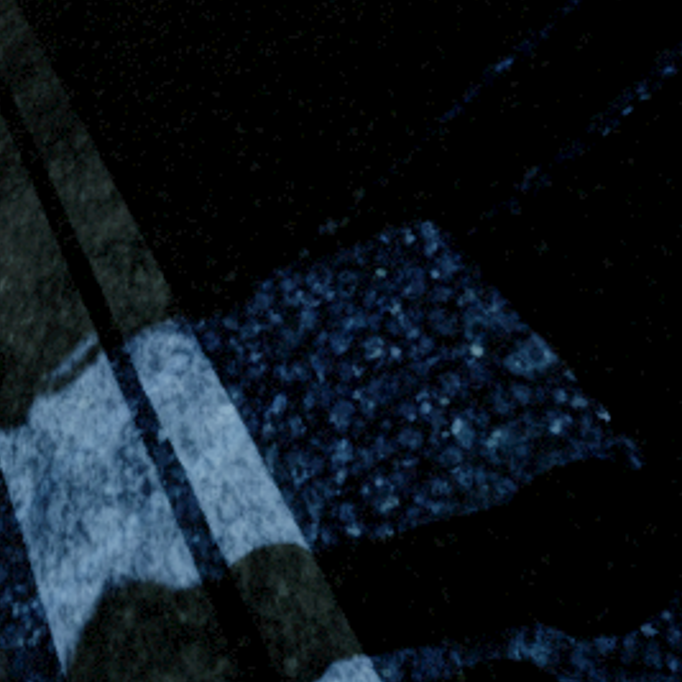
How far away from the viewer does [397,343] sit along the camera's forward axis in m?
1.85

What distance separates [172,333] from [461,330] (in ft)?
2.66

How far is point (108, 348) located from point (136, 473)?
38cm

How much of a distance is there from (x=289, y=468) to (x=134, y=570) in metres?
0.46

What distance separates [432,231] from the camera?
1.89 metres

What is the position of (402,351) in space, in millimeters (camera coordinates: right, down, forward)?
(138, 16, 1840)

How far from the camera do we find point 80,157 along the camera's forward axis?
261 cm

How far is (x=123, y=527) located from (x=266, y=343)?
56 centimetres

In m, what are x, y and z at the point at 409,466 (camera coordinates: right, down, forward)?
(0.15, 0.26, 1.75)

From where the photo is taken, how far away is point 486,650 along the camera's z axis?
157 centimetres

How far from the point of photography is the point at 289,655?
1.76 metres

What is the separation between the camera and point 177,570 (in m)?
1.95

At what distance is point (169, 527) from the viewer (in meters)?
2.00

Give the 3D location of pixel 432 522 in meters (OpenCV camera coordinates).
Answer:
(0.19, 0.36, 1.69)

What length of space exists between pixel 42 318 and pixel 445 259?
1273 mm

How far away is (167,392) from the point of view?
2130 mm

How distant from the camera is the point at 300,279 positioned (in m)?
2.04
